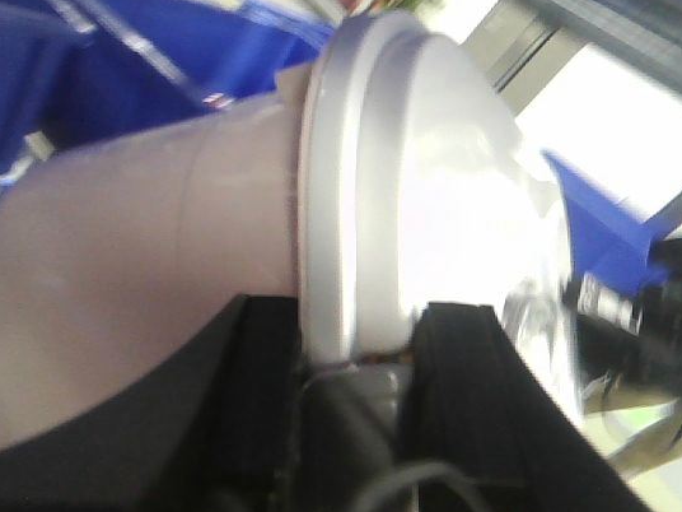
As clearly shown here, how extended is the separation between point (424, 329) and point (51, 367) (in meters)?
0.105

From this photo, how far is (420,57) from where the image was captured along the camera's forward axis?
5.20 inches

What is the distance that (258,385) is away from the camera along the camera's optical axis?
95 mm

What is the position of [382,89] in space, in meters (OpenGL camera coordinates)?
(0.008, 0.033, -0.124)

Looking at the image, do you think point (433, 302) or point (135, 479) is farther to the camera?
point (433, 302)

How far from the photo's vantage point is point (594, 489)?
0.240 ft

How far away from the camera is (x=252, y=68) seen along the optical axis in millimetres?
1004

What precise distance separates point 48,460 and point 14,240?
123 mm

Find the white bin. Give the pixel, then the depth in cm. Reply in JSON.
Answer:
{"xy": [149, 255], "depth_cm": 14.8}

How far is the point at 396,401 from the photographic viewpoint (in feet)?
0.354

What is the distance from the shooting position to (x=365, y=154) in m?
0.116

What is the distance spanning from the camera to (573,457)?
79 millimetres

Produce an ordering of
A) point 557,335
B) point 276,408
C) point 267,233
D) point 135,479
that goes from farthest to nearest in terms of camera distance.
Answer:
point 557,335, point 267,233, point 276,408, point 135,479

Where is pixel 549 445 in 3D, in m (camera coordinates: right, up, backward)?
(0.027, -0.024, -0.082)

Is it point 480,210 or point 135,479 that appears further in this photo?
point 480,210

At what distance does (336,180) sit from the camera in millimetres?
115

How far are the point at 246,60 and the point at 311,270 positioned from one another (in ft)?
3.107

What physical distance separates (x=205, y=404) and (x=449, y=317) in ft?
0.153
